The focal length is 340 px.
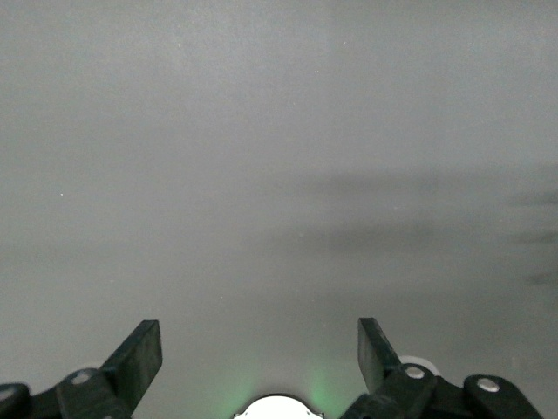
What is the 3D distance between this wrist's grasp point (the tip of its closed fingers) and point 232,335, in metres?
0.493

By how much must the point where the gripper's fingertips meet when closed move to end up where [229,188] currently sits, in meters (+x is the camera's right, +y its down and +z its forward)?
(-0.071, -0.102, 0.368)

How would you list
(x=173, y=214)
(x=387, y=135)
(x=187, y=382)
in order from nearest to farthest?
(x=387, y=135)
(x=173, y=214)
(x=187, y=382)

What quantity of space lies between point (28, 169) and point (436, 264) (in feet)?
2.229

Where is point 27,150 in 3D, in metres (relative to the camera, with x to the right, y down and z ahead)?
(-0.393, -0.097, 0.518)

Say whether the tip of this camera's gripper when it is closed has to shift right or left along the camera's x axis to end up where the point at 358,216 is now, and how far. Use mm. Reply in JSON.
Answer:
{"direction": "right", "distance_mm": 134}

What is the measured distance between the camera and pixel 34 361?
650 millimetres

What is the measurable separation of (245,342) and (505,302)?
470 mm

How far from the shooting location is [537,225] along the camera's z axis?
543 millimetres

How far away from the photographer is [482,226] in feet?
1.790

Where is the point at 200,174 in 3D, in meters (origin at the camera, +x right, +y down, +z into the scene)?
(-0.126, -0.061, 0.526)

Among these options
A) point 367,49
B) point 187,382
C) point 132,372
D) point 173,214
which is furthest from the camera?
point 187,382

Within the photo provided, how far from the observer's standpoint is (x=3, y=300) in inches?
23.88

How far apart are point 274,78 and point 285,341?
454 millimetres

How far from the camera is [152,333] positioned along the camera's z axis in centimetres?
14.1

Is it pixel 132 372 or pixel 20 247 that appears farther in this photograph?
pixel 20 247

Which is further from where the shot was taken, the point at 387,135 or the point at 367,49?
the point at 387,135

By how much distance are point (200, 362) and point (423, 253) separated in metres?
0.457

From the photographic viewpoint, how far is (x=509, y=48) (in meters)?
0.461

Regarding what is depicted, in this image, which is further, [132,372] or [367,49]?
[367,49]

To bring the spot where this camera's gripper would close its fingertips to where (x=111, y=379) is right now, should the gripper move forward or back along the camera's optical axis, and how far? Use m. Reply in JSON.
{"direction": "back", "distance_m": 0.052}

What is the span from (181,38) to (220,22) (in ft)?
0.190

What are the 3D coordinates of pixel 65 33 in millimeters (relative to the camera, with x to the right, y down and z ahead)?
(-299, -249, 464)

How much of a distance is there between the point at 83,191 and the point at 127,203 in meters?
0.073

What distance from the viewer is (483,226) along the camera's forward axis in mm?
545

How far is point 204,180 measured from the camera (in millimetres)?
529

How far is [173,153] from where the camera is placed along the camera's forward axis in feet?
1.691
